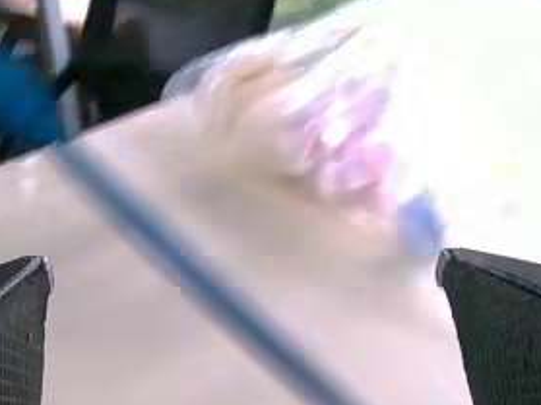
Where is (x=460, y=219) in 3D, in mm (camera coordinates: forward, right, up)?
(492, 116, -12)

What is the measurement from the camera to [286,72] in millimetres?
581

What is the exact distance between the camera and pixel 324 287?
1.556 ft

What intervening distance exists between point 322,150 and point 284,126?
0.037 m

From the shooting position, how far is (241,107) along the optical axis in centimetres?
59.3

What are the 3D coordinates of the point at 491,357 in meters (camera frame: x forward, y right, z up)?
(0.091, 0.025, -0.018)

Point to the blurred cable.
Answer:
(200, 283)

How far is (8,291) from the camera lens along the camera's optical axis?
79mm

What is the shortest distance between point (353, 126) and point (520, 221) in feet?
0.404

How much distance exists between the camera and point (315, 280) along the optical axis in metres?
0.481

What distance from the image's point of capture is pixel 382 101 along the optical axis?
545 mm

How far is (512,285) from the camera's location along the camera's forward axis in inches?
3.48

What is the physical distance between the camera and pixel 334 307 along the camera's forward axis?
1.497ft
